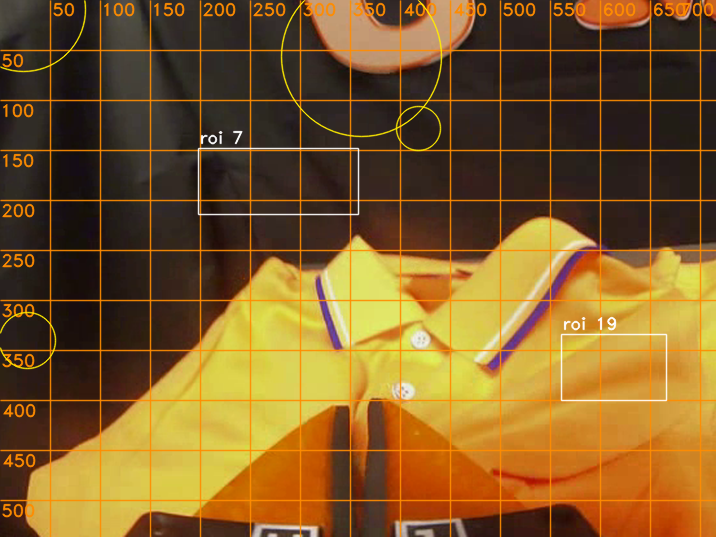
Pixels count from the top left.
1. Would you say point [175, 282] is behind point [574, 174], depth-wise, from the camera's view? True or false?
true
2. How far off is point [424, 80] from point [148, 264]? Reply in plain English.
Somewhere around 68.6 cm.
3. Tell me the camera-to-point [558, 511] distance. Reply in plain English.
I'd say 6.9 cm.
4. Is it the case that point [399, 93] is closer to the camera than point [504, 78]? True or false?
false
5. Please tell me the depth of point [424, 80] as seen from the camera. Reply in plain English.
Estimated at 69.8 cm.
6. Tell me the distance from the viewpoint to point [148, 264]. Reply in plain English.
Maybe 80.7 cm.
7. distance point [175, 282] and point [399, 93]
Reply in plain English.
It's about 63.8 cm.
